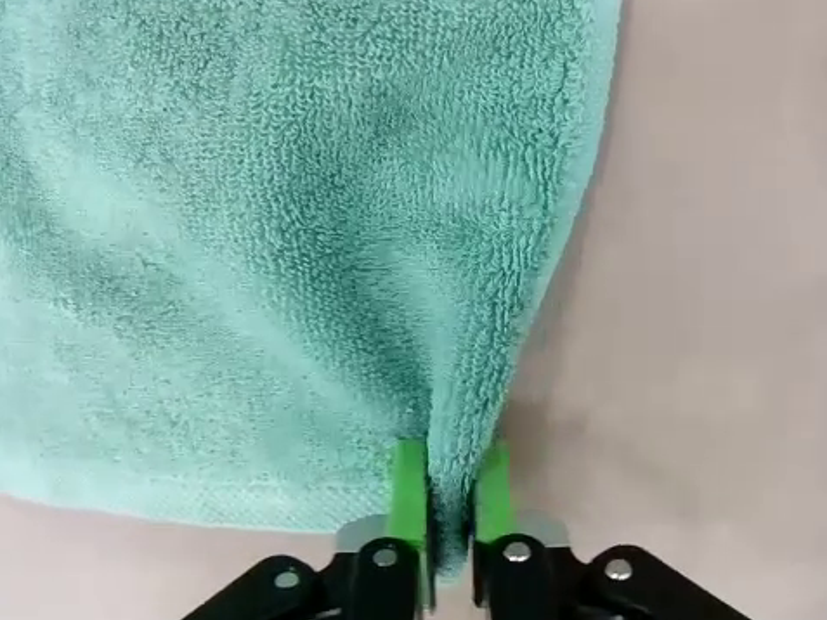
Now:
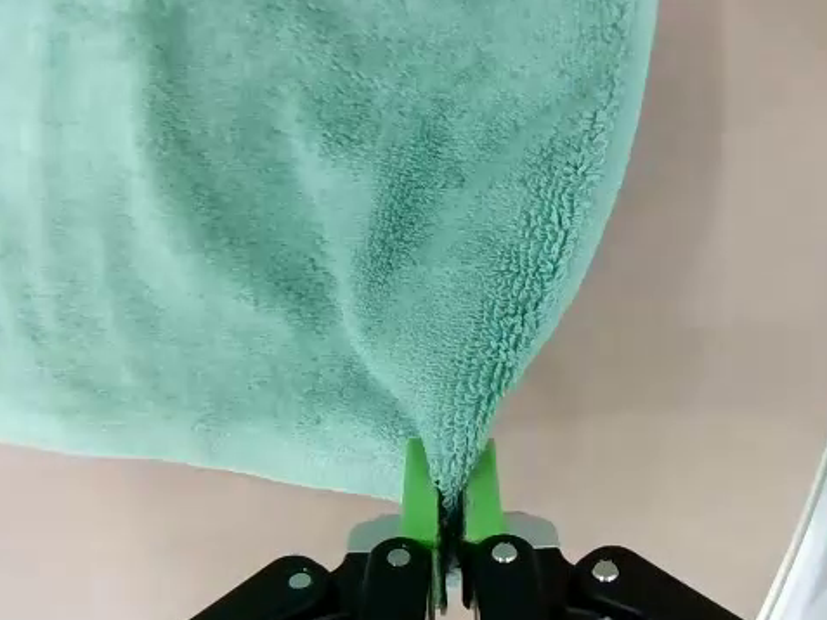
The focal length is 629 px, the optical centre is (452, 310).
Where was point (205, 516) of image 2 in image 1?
[140, 584]
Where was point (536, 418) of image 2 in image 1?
[571, 474]
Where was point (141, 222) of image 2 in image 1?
[17, 206]
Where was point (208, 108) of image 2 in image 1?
[98, 39]
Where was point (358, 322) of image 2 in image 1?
[306, 348]
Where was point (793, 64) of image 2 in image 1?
out of view
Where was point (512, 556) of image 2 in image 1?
on the gripper
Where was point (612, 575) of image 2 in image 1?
on the gripper
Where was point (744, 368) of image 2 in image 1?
out of view
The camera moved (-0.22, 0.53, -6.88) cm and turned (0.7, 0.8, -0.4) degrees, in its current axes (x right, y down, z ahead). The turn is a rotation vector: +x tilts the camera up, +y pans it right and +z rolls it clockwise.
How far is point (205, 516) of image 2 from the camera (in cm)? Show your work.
In image 1: (140, 584)
Lens distortion: too large to triangulate
Depth ≈ 24.7 cm
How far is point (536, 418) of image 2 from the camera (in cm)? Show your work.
In image 1: (571, 474)
Lens distortion: small
Corrected for the turn = (571, 474) rotated by (-0.7, -0.8, 0.4) degrees = (561, 483)
Disparity in y = 483 − 418 = 65 px
Pixels from centre = 483 − 310 = 173 px
Depth = (focal length × move down − pixels from centre × move ahead) ÷ disparity = (629 × 0.53 − 173 × (-6.88)) ÷ 65 = (333.37 − (-1190.24)) ÷ 65 = 1523.61 ÷ 65 = 23.4 cm
